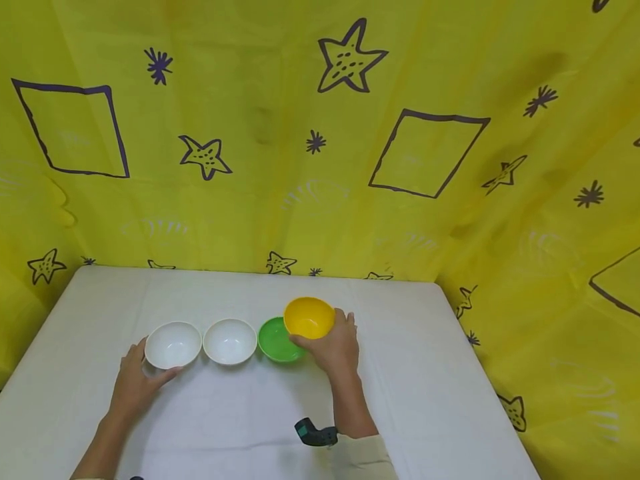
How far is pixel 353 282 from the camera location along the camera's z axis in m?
0.889

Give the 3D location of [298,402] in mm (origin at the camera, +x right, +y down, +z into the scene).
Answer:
(-44, 360, 628)

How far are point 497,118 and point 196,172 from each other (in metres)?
0.537

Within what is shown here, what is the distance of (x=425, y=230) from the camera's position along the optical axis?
770 millimetres

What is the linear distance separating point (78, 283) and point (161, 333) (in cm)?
30.9

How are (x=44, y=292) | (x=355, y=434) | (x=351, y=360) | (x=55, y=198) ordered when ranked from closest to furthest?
(x=355, y=434) < (x=351, y=360) < (x=55, y=198) < (x=44, y=292)

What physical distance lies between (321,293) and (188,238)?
37.7 centimetres

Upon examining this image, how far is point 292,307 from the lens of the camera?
62.6 centimetres

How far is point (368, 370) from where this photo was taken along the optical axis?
704 mm

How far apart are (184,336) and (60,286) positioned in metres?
0.392

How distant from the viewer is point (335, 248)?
2.640 feet

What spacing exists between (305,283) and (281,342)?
0.208 metres

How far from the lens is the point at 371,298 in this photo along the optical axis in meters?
0.870

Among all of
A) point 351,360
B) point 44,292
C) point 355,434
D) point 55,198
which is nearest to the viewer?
point 355,434

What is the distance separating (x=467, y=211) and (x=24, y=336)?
100.5cm

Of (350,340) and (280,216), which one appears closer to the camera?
(350,340)

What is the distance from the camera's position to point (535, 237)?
26.67 inches

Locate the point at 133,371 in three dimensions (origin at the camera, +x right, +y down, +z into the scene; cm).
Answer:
(-33.4, 26.3, 52.5)

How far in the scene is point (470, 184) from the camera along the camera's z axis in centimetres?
68.4

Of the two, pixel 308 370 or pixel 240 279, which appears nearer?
pixel 308 370

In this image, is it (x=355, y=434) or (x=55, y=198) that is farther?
(x=55, y=198)

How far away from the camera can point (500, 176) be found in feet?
2.303

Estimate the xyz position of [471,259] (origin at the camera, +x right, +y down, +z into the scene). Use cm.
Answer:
(37.9, 5.6, 86.6)
